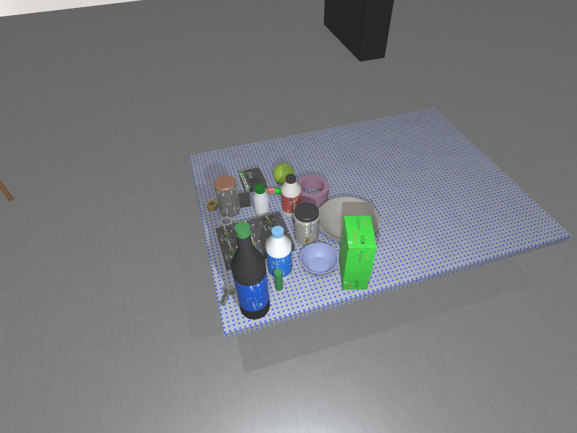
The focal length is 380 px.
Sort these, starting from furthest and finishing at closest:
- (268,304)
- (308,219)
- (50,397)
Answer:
(50,397), (308,219), (268,304)

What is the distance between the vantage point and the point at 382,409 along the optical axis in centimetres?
137.2

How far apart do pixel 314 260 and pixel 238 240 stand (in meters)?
0.350

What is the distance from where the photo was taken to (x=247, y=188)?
1.252 metres

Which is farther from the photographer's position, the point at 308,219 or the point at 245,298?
the point at 308,219

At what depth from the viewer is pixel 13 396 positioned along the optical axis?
1430 millimetres

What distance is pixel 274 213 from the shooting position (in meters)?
1.159

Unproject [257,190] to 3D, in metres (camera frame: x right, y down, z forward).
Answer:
(-0.090, -0.075, 1.123)

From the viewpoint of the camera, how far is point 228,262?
3.398 feet

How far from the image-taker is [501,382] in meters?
1.427

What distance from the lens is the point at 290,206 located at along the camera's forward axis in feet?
3.785

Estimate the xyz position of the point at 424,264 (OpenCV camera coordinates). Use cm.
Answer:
(37.4, 13.2, 105.3)

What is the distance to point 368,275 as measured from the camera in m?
0.954

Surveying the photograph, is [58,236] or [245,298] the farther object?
[58,236]

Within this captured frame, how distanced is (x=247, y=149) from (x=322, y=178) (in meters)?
0.348

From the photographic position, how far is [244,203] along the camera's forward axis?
47.60 inches

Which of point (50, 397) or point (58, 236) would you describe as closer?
point (50, 397)

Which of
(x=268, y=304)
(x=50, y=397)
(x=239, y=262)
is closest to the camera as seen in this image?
(x=239, y=262)

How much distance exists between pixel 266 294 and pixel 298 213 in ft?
0.818

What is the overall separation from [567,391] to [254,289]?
1.314m

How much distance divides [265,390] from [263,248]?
0.666m

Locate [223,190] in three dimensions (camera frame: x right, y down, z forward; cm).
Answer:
(-18.8, -7.6, 110.3)

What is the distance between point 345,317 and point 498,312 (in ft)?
2.120
